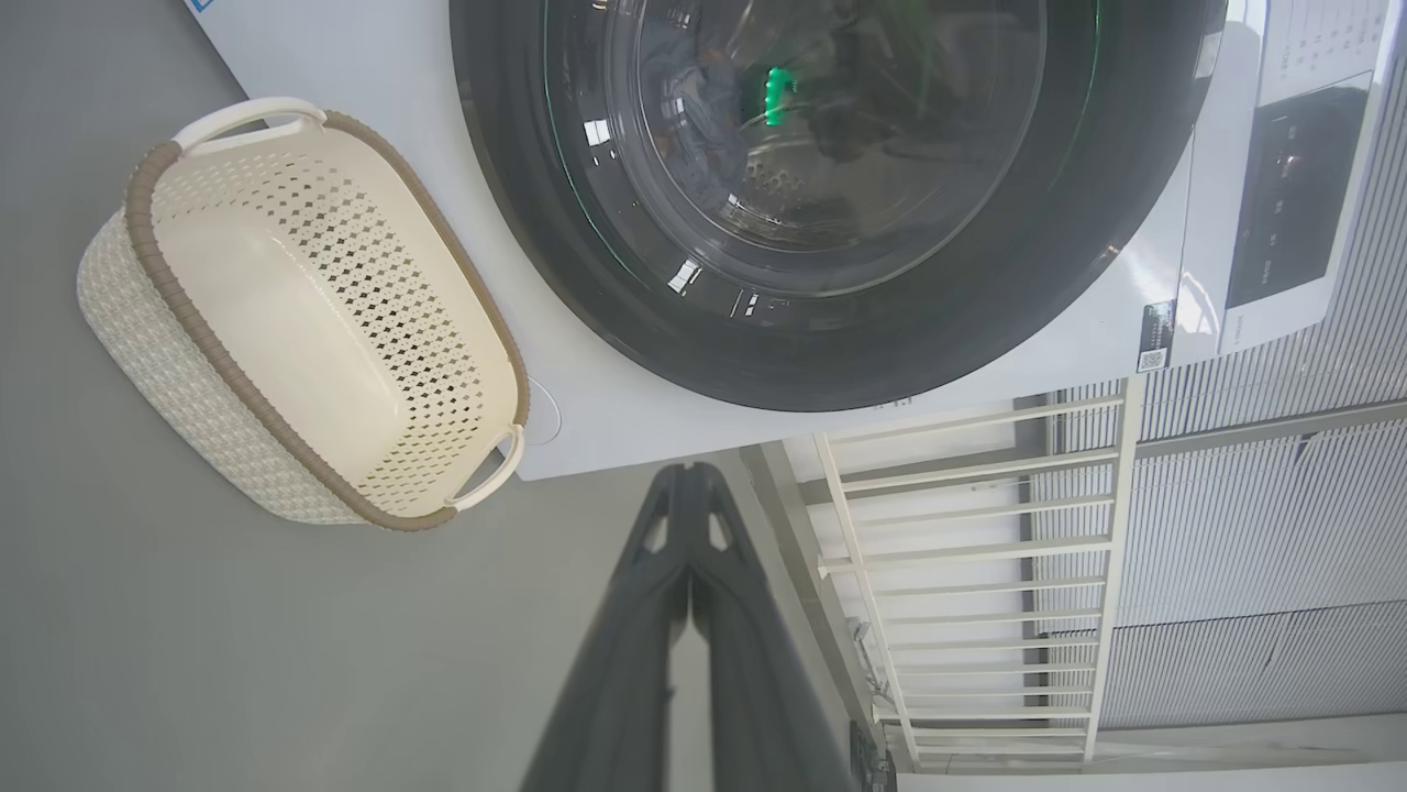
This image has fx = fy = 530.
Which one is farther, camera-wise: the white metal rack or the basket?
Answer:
white metal rack
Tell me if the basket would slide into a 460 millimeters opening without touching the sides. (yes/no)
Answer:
Yes.
